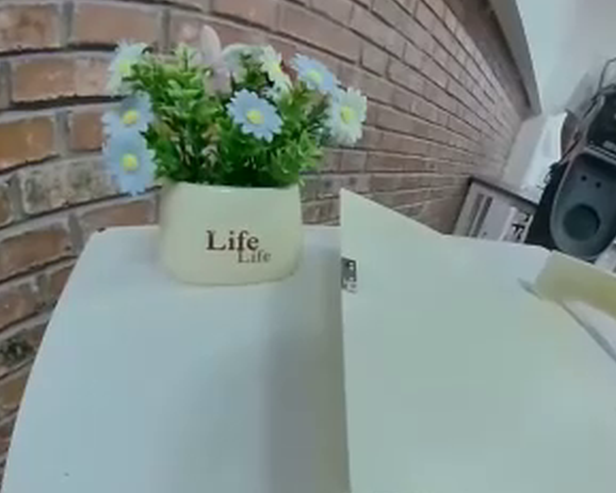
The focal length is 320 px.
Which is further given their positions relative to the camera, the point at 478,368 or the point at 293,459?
the point at 478,368

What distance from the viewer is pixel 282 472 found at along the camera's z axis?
0.401 ft

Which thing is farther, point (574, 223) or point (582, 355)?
point (574, 223)

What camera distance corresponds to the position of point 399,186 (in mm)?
1094

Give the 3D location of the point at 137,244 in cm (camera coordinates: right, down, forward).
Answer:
(-17.0, -0.8, 31.8)

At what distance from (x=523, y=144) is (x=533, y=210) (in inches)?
55.46

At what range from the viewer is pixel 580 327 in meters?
0.292

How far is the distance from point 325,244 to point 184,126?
205 mm

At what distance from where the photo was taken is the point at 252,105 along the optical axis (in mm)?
204

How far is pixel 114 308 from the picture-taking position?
220mm

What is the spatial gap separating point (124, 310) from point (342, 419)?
0.172 meters

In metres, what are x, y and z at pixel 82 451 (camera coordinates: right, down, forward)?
(-0.112, 0.087, 0.118)

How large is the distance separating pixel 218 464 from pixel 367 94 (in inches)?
31.66

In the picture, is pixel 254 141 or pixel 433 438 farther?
pixel 254 141

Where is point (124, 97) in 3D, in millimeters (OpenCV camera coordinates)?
(-114, -97, 195)

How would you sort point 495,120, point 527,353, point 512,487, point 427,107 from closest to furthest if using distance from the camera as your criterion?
point 512,487, point 527,353, point 427,107, point 495,120

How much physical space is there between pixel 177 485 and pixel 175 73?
229 mm

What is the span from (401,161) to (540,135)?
229.6cm

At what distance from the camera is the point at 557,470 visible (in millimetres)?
121

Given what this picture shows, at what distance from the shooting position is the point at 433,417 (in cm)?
15.1

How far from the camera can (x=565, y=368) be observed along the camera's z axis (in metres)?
0.213

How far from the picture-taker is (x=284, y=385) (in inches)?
6.83

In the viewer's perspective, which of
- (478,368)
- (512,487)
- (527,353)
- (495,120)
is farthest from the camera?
(495,120)
